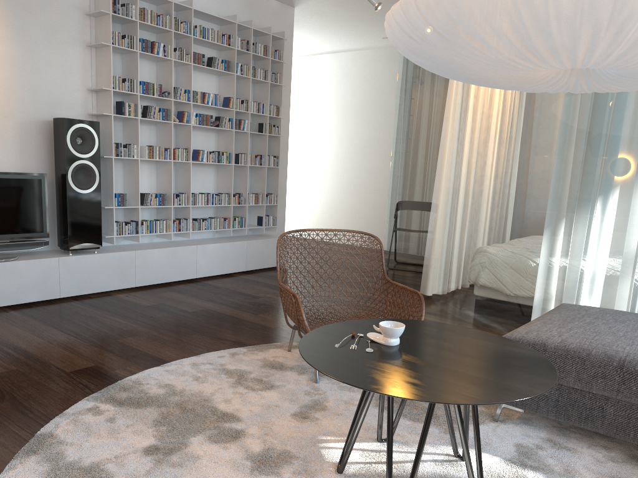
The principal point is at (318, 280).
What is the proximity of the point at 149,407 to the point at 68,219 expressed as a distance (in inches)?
89.2

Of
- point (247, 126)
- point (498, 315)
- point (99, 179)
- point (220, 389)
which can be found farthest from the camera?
point (247, 126)

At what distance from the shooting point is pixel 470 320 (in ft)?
12.1

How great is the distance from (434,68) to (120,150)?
3.05 m

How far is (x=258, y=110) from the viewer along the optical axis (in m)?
5.57

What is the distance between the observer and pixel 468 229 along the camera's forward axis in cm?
362

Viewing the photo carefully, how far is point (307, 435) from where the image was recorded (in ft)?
7.26

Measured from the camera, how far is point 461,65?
2.02 meters

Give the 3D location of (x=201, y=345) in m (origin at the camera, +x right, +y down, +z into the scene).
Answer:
(-0.70, 0.39, 3.28)

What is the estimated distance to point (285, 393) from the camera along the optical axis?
2.63m

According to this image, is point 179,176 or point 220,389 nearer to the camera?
point 220,389

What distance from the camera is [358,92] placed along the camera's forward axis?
784 cm

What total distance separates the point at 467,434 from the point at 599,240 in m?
1.73

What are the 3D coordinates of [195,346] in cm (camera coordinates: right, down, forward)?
(-73, 39, 324)

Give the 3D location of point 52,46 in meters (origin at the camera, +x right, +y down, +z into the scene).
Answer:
(-1.99, -1.74, 4.11)

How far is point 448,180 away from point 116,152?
263 centimetres

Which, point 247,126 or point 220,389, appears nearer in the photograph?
point 220,389

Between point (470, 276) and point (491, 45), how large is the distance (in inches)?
81.8

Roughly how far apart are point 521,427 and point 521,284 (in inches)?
50.4

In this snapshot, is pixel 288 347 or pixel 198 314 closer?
pixel 288 347

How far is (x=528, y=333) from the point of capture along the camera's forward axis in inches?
94.0

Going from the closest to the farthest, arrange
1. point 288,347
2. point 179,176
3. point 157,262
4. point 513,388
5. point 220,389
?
point 513,388 → point 220,389 → point 288,347 → point 157,262 → point 179,176

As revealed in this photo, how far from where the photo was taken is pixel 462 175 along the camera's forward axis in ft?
11.8
